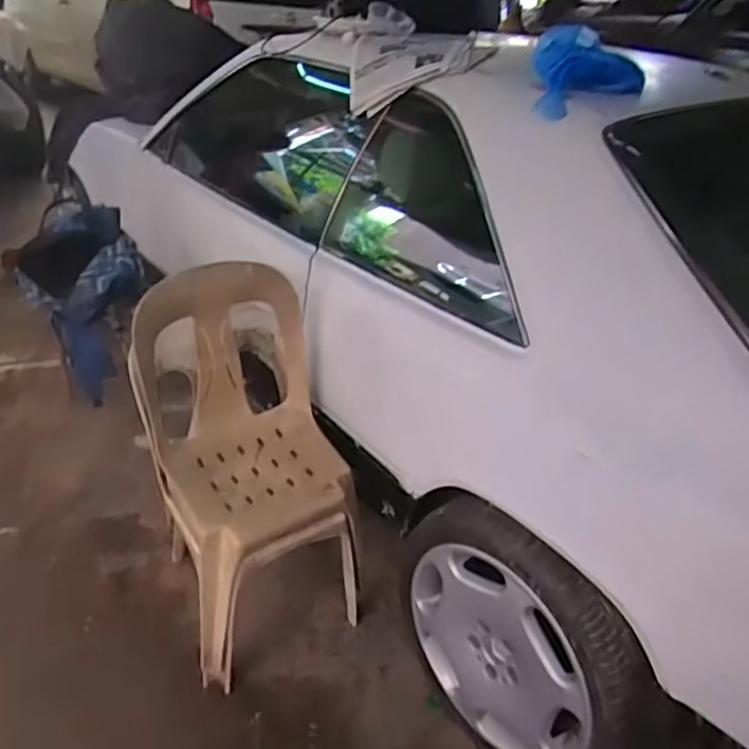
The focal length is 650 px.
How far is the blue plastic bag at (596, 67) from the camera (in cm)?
126.7
